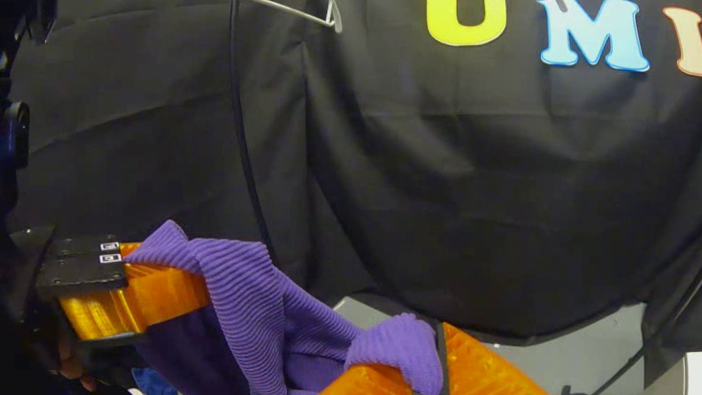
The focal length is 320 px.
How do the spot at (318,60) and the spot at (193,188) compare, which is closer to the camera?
the spot at (193,188)
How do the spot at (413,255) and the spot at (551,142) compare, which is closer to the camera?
the spot at (551,142)
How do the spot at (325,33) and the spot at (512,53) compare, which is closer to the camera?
the spot at (512,53)
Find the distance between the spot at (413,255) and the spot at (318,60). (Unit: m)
about 0.876m
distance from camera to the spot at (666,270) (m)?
about 0.660m
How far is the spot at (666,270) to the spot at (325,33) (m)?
about 1.687m
